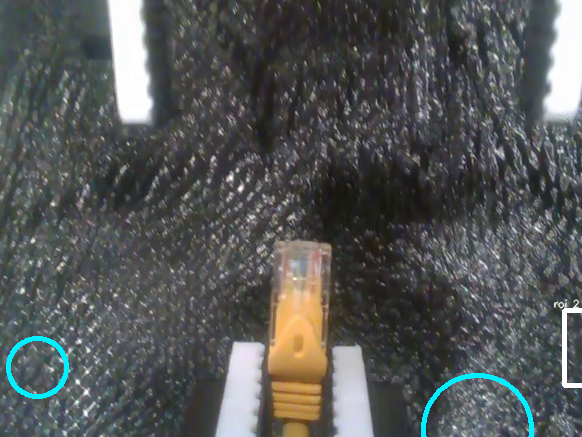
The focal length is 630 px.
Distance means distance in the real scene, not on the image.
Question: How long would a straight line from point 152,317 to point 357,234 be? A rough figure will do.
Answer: 6 inches

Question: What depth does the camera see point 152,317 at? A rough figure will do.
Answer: 16 inches

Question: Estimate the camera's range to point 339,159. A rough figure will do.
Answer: 16 inches

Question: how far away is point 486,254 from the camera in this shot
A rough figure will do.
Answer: 15 inches

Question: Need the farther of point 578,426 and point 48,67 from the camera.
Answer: point 48,67

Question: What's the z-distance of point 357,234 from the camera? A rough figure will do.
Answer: 16 inches

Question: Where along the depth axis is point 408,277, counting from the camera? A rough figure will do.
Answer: 15 inches

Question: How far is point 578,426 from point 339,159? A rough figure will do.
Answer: 8 inches

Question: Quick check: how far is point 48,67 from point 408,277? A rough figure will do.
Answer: 11 inches

